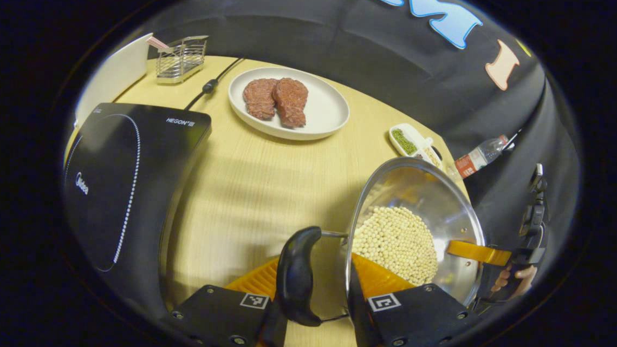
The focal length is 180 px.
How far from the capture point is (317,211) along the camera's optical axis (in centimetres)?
20.7

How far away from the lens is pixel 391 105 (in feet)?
1.668

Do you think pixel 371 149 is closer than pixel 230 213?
No

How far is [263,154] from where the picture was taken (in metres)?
0.226

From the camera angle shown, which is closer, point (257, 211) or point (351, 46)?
point (257, 211)

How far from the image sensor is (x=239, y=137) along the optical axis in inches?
8.89

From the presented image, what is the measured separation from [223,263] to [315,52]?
53.7 centimetres

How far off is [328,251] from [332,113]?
0.881 feet

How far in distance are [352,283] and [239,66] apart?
50.5 cm

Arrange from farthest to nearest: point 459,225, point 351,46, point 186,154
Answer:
point 351,46, point 459,225, point 186,154

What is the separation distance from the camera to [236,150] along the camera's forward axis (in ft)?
0.702

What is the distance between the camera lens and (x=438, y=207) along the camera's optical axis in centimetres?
22.8

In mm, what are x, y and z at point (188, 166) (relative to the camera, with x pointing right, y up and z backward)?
(-111, 8, -131)

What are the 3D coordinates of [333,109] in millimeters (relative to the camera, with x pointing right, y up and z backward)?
(48, 143, -317)

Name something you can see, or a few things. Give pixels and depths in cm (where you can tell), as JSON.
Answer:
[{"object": "steel pot", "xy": [435, 203], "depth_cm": 22.9}, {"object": "white plate", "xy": [322, 111], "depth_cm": 31.3}, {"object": "black induction cooktop", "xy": [121, 181]}, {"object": "wire rack", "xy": [181, 57]}]

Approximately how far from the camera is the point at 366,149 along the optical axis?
0.307m

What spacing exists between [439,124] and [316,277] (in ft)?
2.492

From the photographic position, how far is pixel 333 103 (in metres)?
0.322
